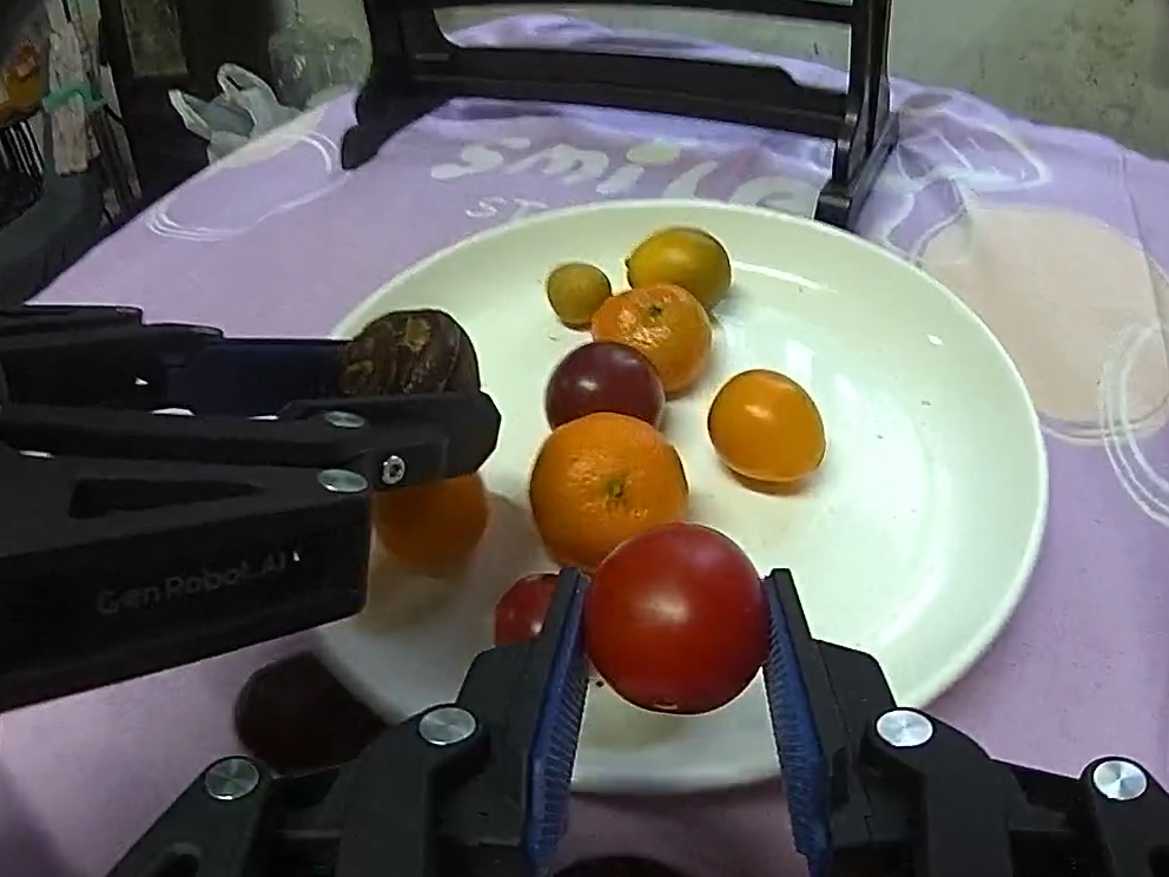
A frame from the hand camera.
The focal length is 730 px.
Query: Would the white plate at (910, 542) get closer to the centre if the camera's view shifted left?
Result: No.
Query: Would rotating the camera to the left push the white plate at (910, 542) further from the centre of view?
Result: Yes.
